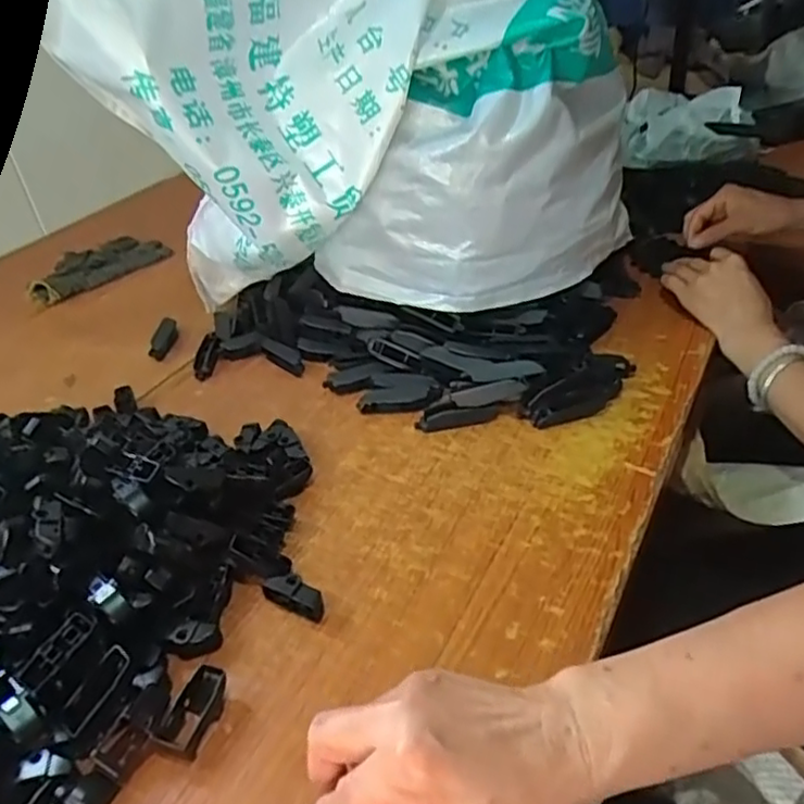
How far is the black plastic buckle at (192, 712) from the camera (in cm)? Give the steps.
Edges: (221, 668), (169, 752)
Physical size ≈ 6.0 cm
Size in pixels = sqrt((221 - 169)^2 + (752 - 668)^2) = 99 px
Focal length ≈ 690 px
Distance from the camera = focal length * physical size / size in pixels = 690 * 6.0 / 99 = 41.8 cm
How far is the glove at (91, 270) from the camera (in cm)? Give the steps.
Edges: (28, 293), (160, 241)
Physical size ≈ 19.8 cm
Size in pixels = sqrt((160 - 28)^2 + (293 - 241)^2) = 142 px
Distance from the camera = focal length * physical size / size in pixels = 690 * 19.8 / 142 = 96.2 cm
